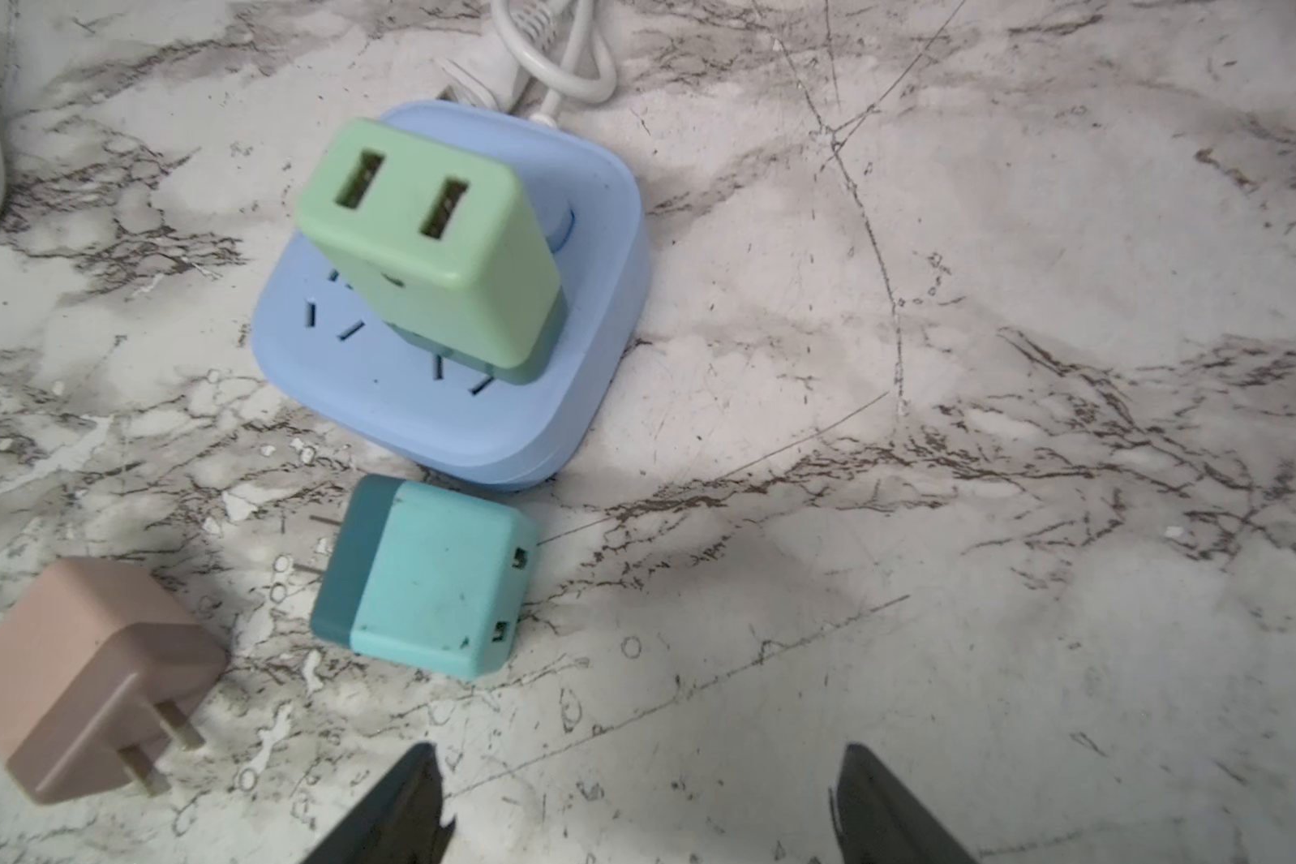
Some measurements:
Input: Suppose the green plug @ x=427, y=244 gets flicked horizontally so it leaves the picture as soon as possible. Does it go left or right?
Output: left
Input: After an up-down flip of the picture, where would the pink plug @ x=88, y=674 sit relative to the blue cube socket: left or right?
Output: left
Input: Would cropping away the right half of the photo leave the green plug @ x=427, y=244 in it?
Output: yes
Input: Pulling the teal plug @ x=427, y=577 to centre it in the picture: is the trailing edge its left or right side?
Output: left
Input: A guess about which side of the pink plug @ x=88, y=674 the blue cube socket is on turned out incorrect. Which side was guessed, left or right?
Output: left
Input: Would the green plug @ x=427, y=244 lead if the green plug @ x=427, y=244 and the blue cube socket got reeled in toward the camera together?
Output: yes
